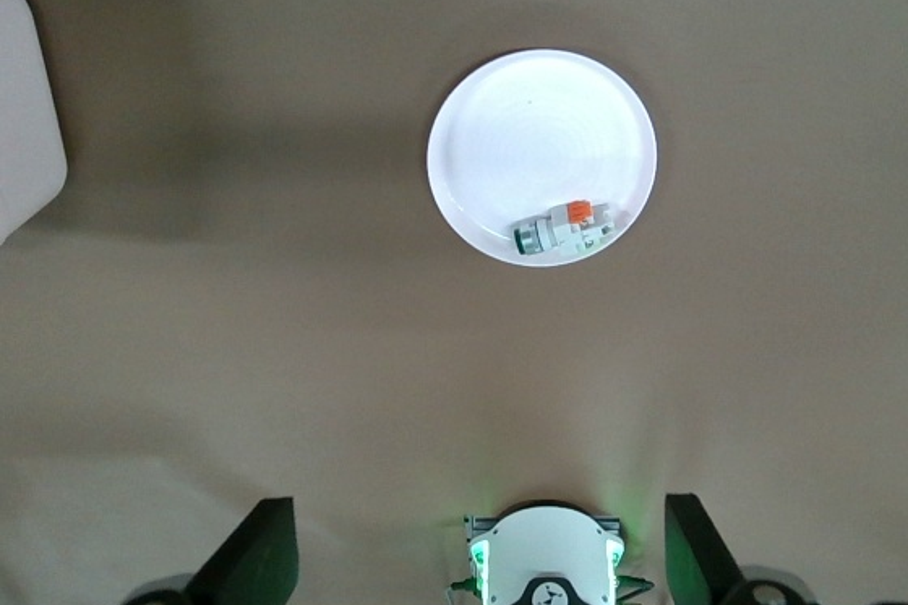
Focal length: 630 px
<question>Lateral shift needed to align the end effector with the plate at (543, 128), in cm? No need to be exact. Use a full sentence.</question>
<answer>Centering the tool tip on the plate at (543, 128) calls for a sideways translation of 3 centimetres to the right.</answer>
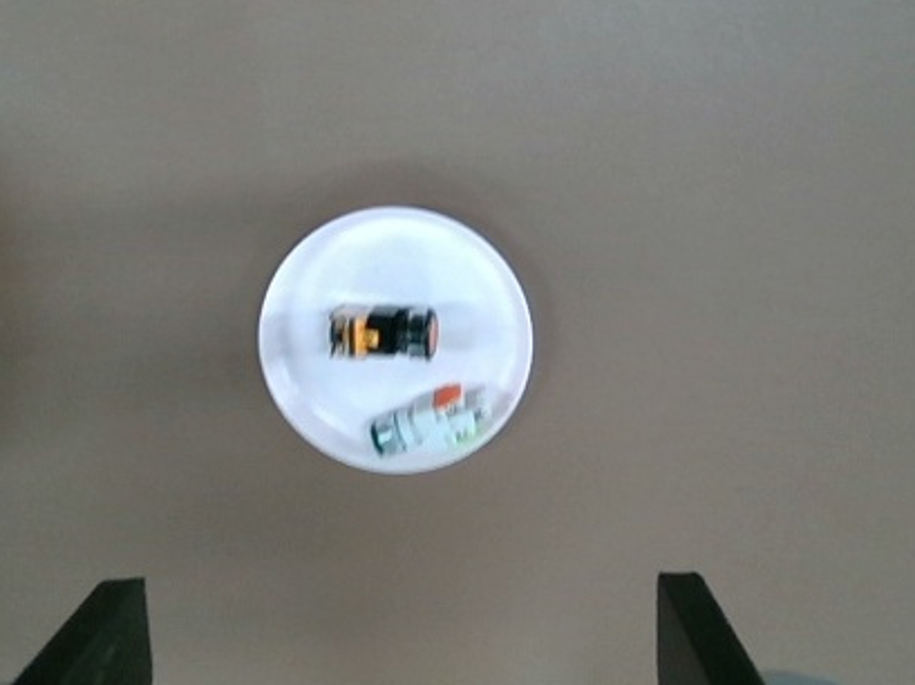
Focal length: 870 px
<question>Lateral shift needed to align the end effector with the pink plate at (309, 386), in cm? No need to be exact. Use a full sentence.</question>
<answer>Centering the tool tip on the pink plate at (309, 386) calls for a sideways translation of 9 centimetres to the left.</answer>
